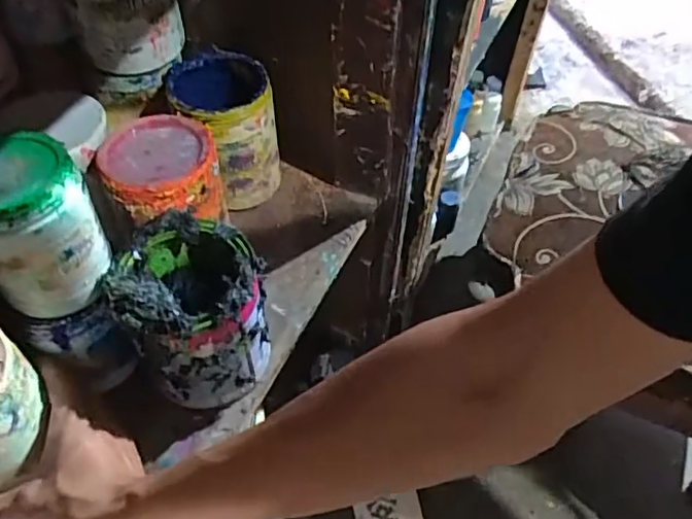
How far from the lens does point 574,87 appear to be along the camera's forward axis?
1.793m

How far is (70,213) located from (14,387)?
4.73 inches

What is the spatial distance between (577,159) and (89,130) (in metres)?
0.696

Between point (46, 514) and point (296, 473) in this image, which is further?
point (46, 514)

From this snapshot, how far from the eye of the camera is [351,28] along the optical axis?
0.522m

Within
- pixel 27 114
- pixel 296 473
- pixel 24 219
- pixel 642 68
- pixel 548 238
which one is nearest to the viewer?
pixel 296 473

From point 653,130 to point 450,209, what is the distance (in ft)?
1.256

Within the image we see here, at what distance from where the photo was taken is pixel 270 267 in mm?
618

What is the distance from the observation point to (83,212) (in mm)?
406

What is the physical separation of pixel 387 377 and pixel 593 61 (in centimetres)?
185.8

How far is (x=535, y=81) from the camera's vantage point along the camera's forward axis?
1794 mm

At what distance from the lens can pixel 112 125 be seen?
2.081ft

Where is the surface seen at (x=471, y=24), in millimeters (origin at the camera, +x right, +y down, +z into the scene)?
(122, -230, 576)

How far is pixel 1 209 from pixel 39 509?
191mm

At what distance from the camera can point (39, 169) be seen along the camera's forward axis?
383mm

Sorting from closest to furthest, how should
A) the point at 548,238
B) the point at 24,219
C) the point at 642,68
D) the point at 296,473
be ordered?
the point at 296,473 < the point at 24,219 < the point at 548,238 < the point at 642,68

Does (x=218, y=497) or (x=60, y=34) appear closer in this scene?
(x=218, y=497)

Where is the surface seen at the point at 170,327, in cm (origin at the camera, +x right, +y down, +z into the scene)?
(-12.3, 4.8, 41.2)

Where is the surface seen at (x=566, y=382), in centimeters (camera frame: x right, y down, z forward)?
(10.0, 5.6, 26.7)

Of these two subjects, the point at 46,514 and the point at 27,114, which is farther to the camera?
the point at 27,114

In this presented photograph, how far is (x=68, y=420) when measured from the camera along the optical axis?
0.412 m

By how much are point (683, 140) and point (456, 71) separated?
1.710ft

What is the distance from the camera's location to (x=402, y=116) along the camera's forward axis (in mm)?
597
